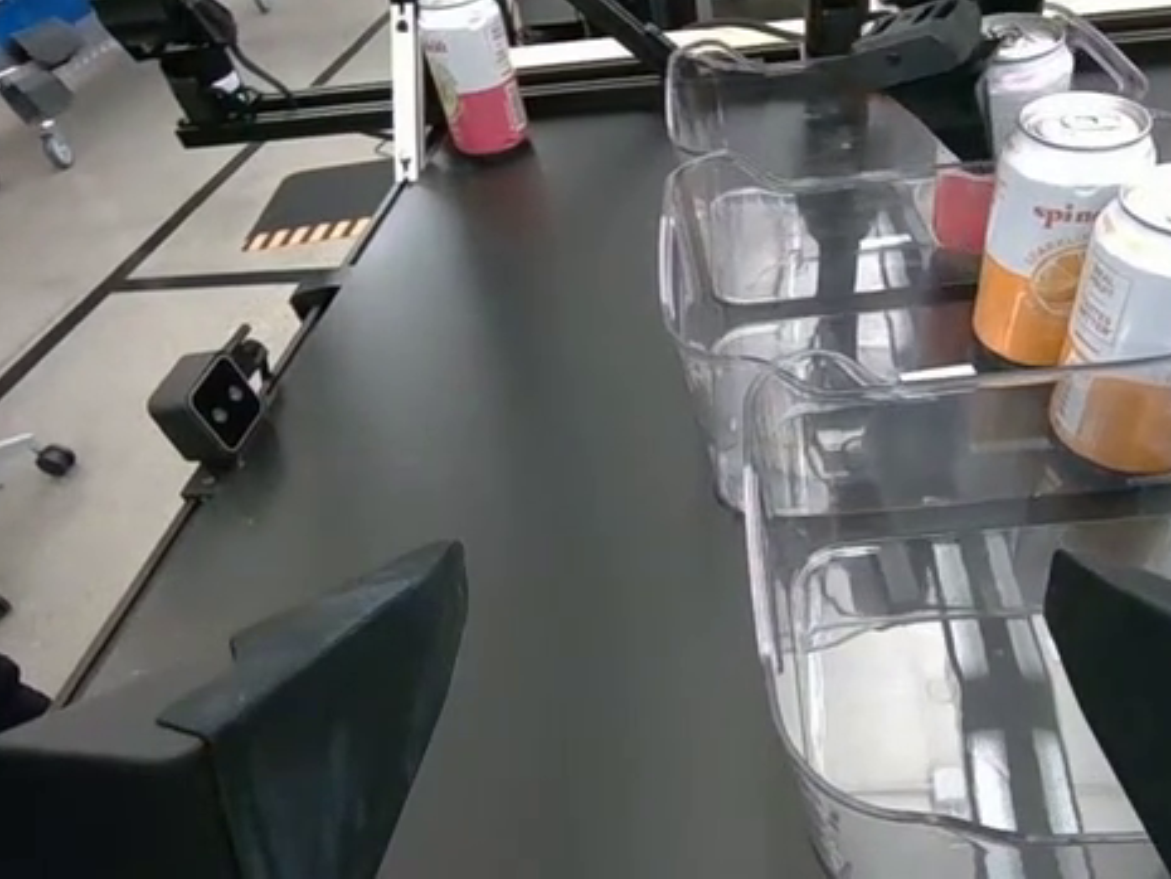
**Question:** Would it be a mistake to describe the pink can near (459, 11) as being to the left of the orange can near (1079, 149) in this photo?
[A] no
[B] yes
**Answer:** A

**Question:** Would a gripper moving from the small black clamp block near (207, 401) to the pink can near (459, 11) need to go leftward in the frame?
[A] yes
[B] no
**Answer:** B

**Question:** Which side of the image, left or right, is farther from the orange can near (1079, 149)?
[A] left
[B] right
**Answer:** A

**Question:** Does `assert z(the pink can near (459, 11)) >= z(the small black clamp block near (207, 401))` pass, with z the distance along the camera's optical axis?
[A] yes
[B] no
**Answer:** A

